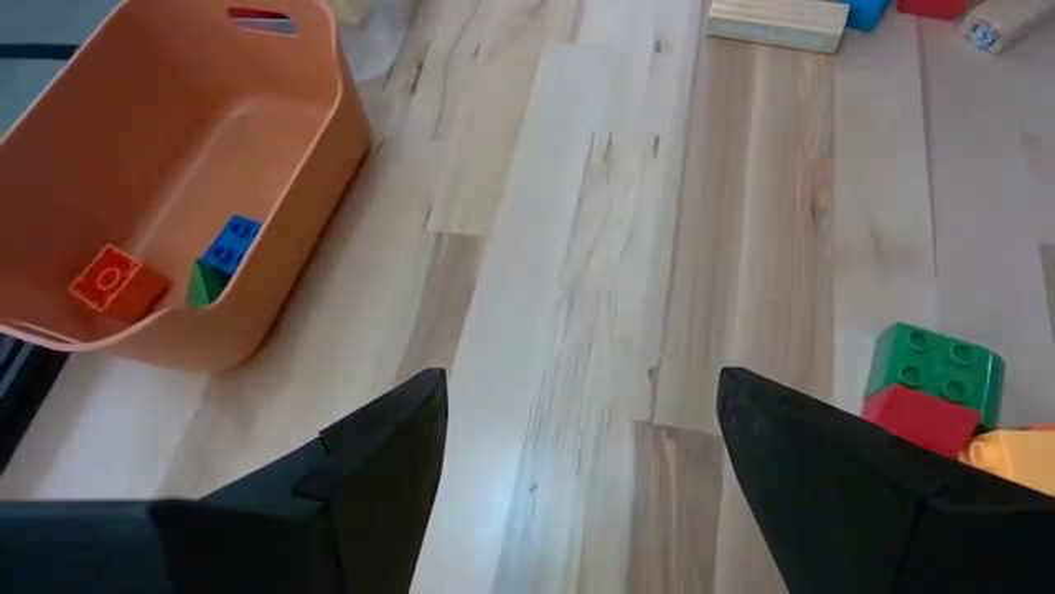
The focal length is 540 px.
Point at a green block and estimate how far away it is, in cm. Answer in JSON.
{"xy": [925, 360], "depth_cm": 21.5}
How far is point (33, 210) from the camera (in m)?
0.28
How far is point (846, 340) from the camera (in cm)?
24.2
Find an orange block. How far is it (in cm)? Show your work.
Location: (119, 286)
Edges: (99, 312), (138, 261)
Span in the image = √((138 − 99)² + (312 − 261)²) = 64 px
True span ≈ 3.4 cm
Depth = focal length × true span / span in the image = 540 × 3.4 / 64 = 28.7 cm
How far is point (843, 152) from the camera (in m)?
0.28
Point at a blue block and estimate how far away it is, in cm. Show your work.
Location: (228, 248)
Edges: (216, 268), (245, 218)
Span in the image = √((245 − 216)² + (268 − 218)²) = 58 px
True span ≈ 3.1 cm
Depth = focal length × true span / span in the image = 540 × 3.1 / 58 = 28.9 cm
